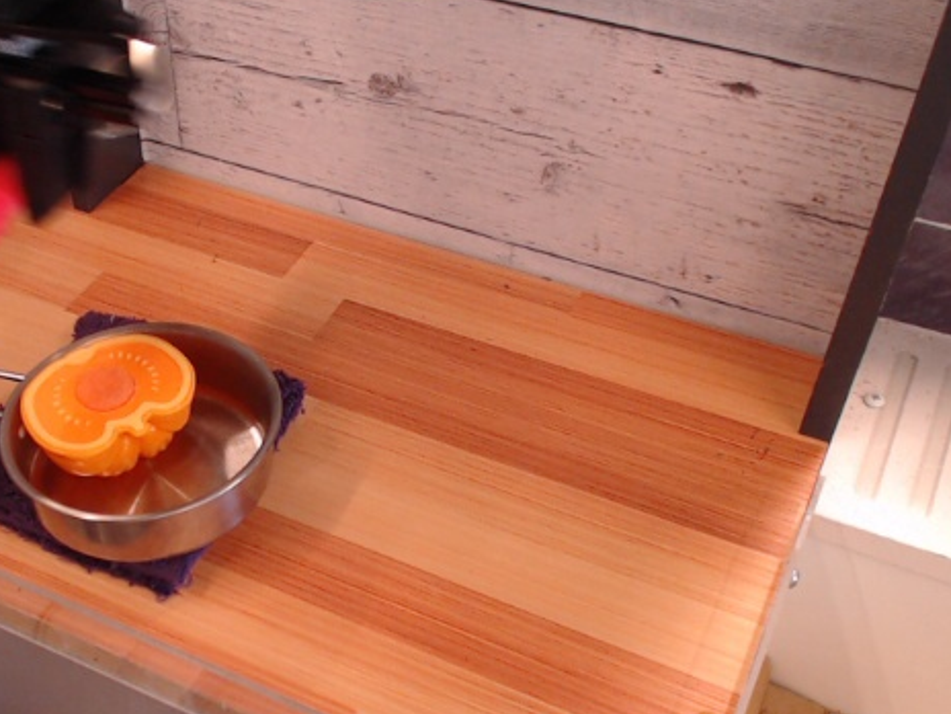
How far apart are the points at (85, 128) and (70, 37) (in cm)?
4.5
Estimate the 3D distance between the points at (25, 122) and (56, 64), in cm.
1.9
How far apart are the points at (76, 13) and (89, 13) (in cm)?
0.4
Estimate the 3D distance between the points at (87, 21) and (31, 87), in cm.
2.5
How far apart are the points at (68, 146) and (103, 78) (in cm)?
3.5
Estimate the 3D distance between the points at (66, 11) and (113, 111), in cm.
3.0
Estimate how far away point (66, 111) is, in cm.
36.9
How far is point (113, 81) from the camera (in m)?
0.363
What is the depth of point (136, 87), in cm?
36.0
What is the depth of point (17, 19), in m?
0.352
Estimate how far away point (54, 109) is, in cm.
36.3
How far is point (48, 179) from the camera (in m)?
0.378
